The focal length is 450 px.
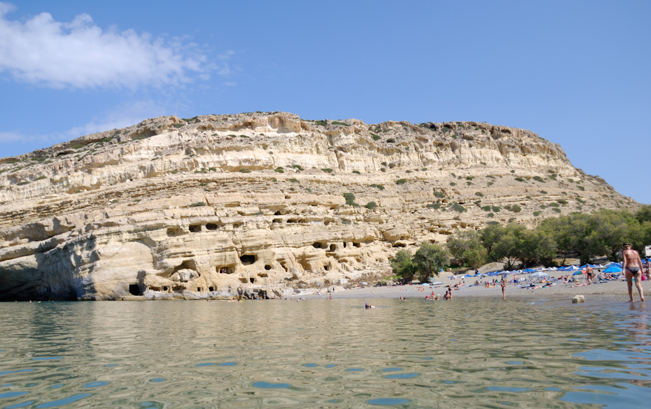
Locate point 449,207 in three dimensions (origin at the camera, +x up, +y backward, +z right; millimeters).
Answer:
(-279, -47906, 13270)

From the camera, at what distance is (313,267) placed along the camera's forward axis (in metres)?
36.5

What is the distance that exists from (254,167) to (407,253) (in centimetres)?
1899

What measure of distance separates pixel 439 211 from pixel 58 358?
42478mm

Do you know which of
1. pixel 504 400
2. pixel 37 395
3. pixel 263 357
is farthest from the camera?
pixel 263 357

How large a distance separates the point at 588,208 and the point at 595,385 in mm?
53632

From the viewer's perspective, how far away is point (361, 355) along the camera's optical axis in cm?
702

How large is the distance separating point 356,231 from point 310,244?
470 cm

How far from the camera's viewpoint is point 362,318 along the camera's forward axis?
13750 millimetres

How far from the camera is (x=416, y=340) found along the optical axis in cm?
839

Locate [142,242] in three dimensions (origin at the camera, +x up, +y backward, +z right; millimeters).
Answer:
(-2906, -33875, -13865)

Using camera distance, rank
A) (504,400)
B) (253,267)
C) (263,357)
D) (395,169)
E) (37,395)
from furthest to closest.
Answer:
(395,169), (253,267), (263,357), (37,395), (504,400)

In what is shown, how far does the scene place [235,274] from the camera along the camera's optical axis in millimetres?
34219

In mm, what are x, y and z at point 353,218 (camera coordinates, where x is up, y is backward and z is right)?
(-1357, -42406, 2682)

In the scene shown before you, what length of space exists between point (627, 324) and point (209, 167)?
4133 cm

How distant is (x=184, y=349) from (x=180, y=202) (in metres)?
30.8

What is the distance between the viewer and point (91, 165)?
46.0 metres

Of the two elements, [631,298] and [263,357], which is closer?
[263,357]

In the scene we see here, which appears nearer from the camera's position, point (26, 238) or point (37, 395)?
point (37, 395)

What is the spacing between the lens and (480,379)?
5.05 meters

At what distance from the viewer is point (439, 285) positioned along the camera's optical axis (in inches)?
1236

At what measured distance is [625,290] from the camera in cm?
1731

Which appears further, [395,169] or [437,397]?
[395,169]
